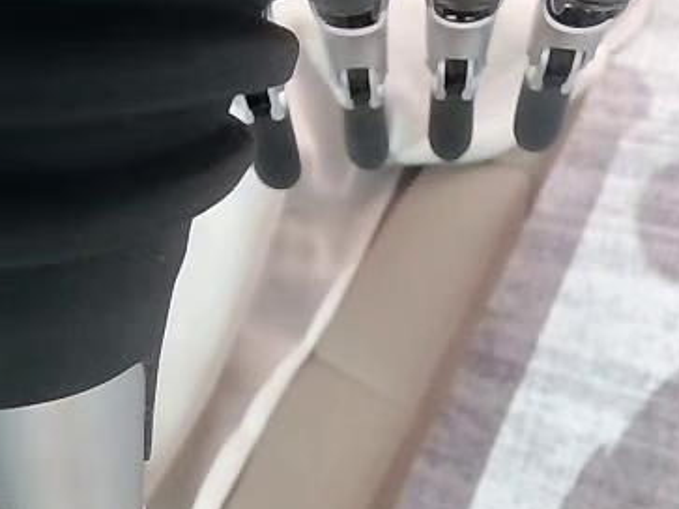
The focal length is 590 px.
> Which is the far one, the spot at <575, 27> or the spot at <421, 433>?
The spot at <421, 433>.
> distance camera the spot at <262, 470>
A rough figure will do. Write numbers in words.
Thirty-nine centimetres.
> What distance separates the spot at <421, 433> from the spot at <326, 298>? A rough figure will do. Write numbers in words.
Twelve centimetres.
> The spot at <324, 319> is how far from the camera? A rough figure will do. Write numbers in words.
Forty-three centimetres.
